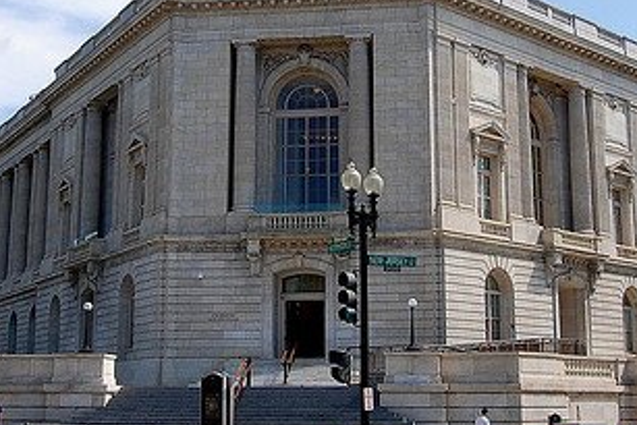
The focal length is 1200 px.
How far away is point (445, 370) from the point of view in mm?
35970

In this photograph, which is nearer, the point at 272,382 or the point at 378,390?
the point at 378,390

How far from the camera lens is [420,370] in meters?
36.0

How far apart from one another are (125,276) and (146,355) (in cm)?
513

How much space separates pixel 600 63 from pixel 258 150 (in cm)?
1859

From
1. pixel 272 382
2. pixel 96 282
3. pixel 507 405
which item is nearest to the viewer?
pixel 507 405

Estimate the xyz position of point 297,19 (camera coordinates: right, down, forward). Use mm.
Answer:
(-860, -7930, 48838)

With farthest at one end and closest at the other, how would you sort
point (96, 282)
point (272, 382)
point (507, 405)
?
point (96, 282) > point (272, 382) > point (507, 405)

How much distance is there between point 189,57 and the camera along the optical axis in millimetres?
49129

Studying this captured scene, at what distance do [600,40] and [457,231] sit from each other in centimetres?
1651

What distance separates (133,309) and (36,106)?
2293 cm

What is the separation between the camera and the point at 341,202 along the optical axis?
157ft

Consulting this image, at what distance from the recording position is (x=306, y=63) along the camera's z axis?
1942 inches

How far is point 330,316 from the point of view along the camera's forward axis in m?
47.2

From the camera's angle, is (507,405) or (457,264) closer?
(507,405)

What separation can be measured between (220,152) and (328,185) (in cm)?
455

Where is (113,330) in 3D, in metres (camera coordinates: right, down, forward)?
(-8.78, 5.03, 52.17)

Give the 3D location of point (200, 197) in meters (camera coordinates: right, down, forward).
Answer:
(-4.70, -0.59, 47.98)

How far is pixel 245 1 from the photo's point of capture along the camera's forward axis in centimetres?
4867

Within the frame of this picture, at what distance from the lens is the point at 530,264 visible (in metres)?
50.7

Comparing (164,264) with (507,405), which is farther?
(164,264)

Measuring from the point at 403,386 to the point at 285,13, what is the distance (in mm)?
19180

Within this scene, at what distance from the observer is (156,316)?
47527 millimetres
